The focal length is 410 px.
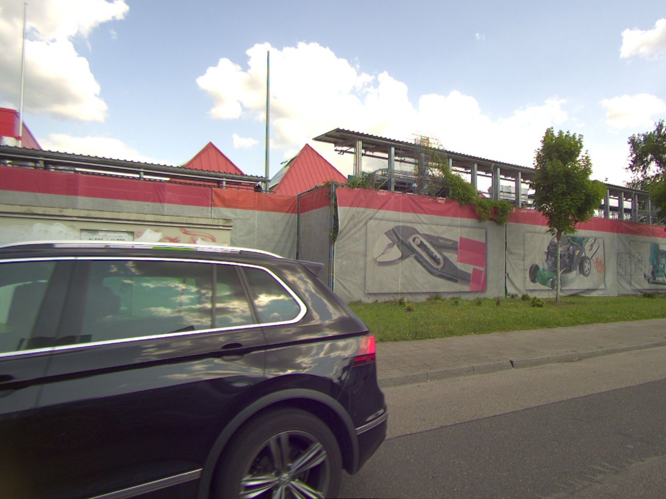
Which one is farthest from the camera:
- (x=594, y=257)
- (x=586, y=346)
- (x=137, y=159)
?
(x=594, y=257)

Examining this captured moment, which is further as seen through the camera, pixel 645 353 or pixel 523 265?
pixel 523 265

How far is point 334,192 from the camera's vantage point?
46.3ft

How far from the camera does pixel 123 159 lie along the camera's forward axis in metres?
14.2

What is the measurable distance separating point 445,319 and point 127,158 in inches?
459

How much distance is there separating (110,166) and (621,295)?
21670mm

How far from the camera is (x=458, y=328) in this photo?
32.2 ft

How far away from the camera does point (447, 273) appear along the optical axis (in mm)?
16325

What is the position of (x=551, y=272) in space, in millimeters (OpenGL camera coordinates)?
(10639, -1106, -19368)

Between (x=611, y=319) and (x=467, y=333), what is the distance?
6050 mm

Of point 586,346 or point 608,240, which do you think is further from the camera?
point 608,240

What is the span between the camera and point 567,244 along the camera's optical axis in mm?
20056

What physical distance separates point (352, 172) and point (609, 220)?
1589cm

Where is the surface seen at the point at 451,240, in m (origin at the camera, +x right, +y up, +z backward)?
(4.83, 0.37, -16.47)

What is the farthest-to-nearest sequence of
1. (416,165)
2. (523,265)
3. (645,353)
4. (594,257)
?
(594,257)
(523,265)
(416,165)
(645,353)

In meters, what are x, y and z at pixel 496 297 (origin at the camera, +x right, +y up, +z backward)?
(6.14, -1.75, -15.01)

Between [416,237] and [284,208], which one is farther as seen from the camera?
[284,208]

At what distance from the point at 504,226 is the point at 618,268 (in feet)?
29.9

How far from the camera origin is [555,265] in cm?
1614

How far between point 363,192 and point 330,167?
3460cm

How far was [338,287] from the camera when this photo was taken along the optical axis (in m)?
2.66

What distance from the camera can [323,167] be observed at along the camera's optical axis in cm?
4783

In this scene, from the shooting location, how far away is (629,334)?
33.0 feet
